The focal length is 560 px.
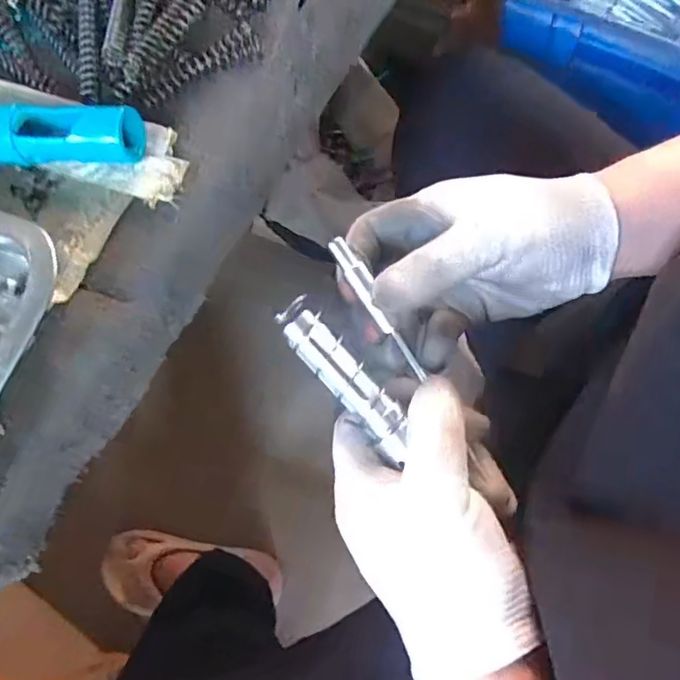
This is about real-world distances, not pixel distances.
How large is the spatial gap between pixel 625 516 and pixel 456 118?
2.981 ft

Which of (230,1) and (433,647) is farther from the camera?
(230,1)

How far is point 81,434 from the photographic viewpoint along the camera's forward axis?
0.29 metres

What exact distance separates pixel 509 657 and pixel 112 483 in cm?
69.5

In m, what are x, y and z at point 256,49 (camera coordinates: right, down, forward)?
(-0.048, -0.168, 0.321)

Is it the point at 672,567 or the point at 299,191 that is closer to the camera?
the point at 672,567

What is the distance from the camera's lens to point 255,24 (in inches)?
12.81

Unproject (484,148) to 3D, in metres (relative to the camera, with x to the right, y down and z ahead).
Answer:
(0.265, -0.351, 1.017)

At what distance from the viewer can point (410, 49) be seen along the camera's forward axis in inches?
35.55

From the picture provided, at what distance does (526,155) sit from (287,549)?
0.80m

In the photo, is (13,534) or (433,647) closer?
(433,647)

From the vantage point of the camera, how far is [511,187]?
0.855ft

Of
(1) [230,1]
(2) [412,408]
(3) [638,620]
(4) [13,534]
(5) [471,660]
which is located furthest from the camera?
(1) [230,1]

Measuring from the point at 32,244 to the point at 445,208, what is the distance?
0.648 ft

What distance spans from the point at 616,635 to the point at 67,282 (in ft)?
0.95

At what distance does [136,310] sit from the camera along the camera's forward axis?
29.7cm

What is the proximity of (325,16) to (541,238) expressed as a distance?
191mm

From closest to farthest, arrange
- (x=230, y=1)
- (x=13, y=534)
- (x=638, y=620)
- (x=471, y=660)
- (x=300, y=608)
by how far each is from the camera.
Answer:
(x=638, y=620) < (x=471, y=660) < (x=13, y=534) < (x=230, y=1) < (x=300, y=608)

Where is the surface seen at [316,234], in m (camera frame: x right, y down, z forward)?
(-0.037, -0.167, 0.876)

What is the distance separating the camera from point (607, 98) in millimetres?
600

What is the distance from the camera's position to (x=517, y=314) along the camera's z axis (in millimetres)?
290

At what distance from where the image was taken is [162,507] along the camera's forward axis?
0.81 m

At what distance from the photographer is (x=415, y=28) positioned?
876 mm
